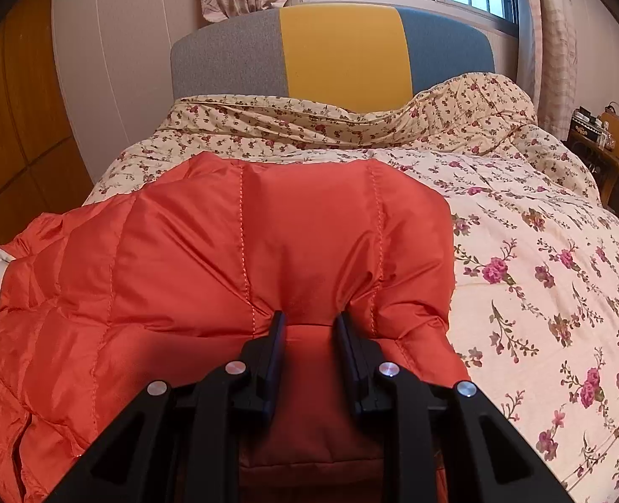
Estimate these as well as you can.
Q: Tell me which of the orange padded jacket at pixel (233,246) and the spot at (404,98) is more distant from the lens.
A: The spot at (404,98).
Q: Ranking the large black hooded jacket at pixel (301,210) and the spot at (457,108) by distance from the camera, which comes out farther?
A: This image doesn't seem to have a large black hooded jacket in it.
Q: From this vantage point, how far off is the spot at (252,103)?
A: 642 mm.
